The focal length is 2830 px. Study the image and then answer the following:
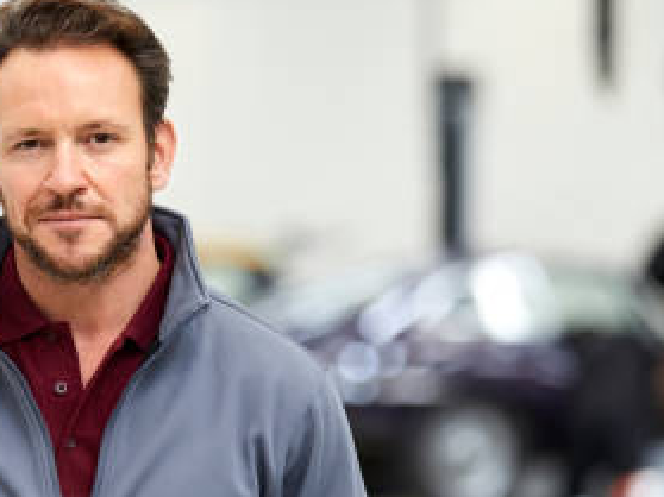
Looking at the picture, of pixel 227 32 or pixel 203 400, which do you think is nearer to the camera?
pixel 203 400

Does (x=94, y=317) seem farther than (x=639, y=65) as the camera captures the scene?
No

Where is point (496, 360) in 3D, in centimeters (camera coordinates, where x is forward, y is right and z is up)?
(1949, 113, -77)

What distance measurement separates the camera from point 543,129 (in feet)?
89.3

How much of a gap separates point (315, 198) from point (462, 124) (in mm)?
6147

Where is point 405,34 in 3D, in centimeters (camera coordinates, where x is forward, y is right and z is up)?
(2837, 74, 214)

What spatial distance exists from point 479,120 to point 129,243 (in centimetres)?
2397

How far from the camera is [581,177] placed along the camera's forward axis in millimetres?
26827

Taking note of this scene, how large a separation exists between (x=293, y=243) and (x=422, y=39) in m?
2.41

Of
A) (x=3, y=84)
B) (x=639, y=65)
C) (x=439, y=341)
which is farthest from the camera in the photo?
(x=639, y=65)

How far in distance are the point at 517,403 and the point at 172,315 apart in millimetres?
16045

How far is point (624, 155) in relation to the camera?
26608mm

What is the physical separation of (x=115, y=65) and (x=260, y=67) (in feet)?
84.6

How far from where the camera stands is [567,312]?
20.0 m

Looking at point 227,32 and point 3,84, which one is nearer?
point 3,84

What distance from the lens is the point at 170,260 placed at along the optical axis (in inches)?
145

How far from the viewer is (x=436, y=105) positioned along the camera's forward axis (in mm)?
22826

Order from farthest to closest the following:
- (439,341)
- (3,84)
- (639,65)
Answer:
1. (639,65)
2. (439,341)
3. (3,84)

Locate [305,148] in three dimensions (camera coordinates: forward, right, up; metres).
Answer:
(28.82, -0.27, 1.02)

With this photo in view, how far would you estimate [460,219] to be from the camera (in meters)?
22.0

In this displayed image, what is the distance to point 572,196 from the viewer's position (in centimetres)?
2684

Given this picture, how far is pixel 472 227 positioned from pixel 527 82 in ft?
5.79

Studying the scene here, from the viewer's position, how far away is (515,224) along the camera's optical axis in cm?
2726
